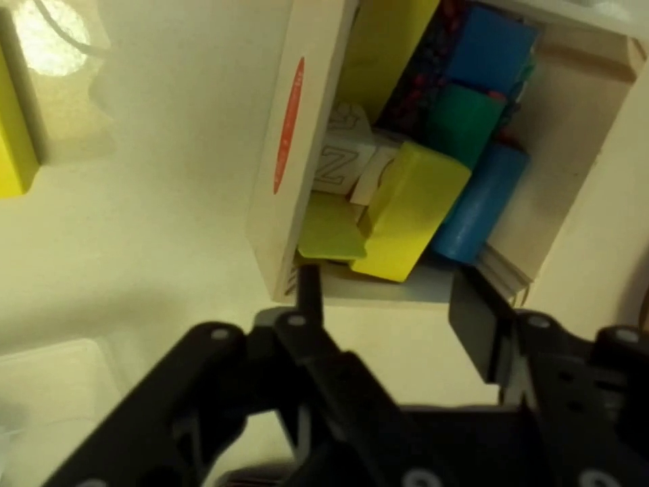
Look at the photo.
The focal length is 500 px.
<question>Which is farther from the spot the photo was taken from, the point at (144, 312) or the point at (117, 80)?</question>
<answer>point at (144, 312)</answer>
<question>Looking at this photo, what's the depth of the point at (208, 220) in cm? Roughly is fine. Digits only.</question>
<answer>24</answer>
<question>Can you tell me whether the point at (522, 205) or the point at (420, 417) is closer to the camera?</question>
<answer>point at (420, 417)</answer>
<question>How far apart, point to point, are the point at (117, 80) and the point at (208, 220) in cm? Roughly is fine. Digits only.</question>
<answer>7</answer>
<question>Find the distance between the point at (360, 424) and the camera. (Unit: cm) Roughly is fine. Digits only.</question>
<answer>8</answer>
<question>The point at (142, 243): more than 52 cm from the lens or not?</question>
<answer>No.</answer>
